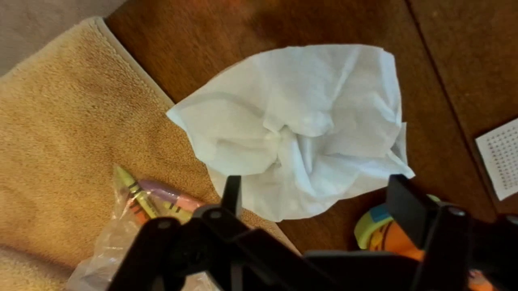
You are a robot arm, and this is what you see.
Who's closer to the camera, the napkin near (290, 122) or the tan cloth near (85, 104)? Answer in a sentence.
Comparing the napkin near (290, 122) with the tan cloth near (85, 104), the nearer to the camera is the napkin.
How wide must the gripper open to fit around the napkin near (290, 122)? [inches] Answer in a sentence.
The real-world width of the napkin near (290, 122) is close to 5.7 inches.
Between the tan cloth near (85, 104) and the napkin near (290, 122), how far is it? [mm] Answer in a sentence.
A string stretched from the napkin near (290, 122) to the tan cloth near (85, 104) would measure 168 millimetres.
